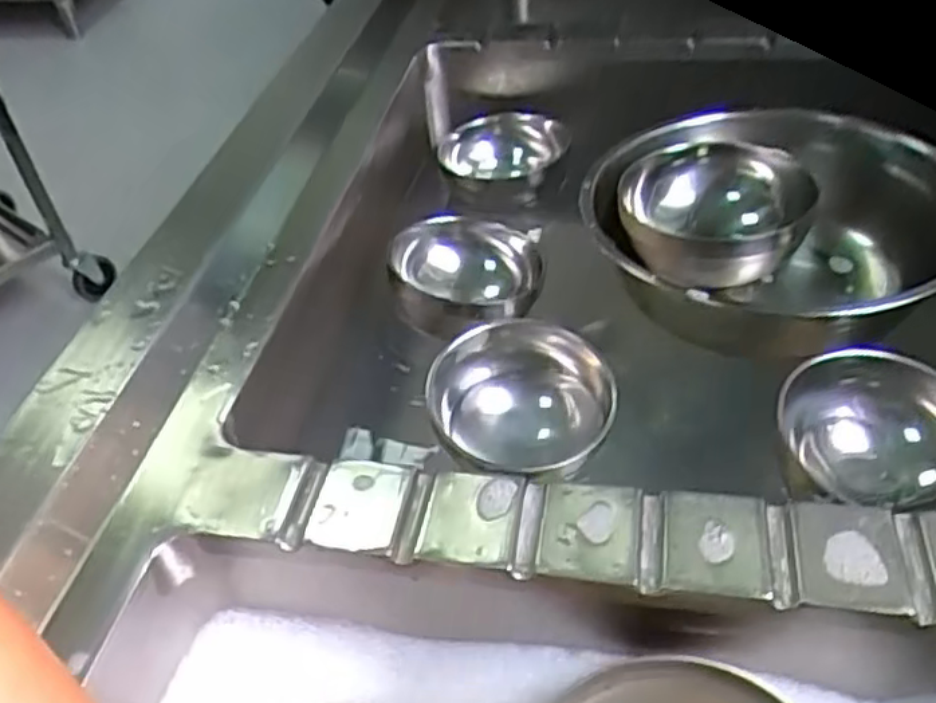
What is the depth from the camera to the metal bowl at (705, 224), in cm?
68.1
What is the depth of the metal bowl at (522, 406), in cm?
55.9
